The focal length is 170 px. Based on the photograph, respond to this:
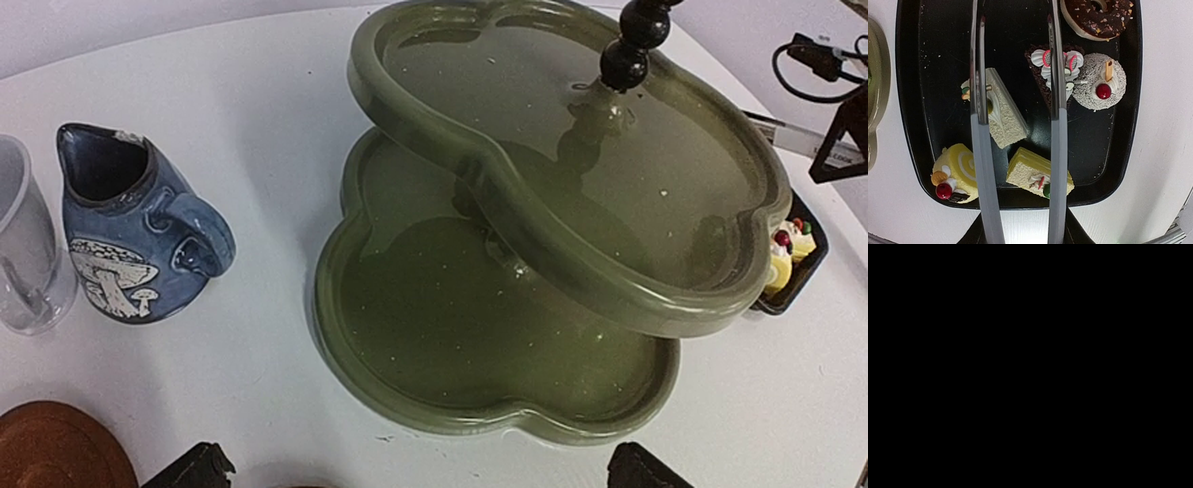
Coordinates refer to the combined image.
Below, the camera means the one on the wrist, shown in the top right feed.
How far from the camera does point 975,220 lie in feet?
0.248

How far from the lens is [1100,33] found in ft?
0.418

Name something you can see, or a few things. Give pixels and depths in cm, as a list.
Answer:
- black tray [944, 50]: 15.3 cm

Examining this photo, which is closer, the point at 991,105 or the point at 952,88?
the point at 991,105

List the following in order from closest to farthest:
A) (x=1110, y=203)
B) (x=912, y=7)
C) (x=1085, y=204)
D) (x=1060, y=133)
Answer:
(x=1060, y=133) < (x=912, y=7) < (x=1085, y=204) < (x=1110, y=203)

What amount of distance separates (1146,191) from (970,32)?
320mm

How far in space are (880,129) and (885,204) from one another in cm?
15.3

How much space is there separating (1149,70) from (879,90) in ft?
1.032

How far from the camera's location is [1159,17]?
0.471 ft

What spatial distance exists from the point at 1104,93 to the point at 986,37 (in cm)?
11.9

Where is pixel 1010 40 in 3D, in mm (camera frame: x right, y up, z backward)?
(-16, 77, -153)

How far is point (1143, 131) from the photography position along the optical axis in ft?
0.612

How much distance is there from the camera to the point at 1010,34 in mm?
151

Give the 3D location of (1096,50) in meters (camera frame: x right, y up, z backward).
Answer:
(0.070, 0.072, -0.157)

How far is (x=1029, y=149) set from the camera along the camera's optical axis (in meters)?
0.186

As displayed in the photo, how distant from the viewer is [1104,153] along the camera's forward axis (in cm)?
19.3

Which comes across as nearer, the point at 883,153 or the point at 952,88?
the point at 952,88

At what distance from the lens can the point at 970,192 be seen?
5.77 inches
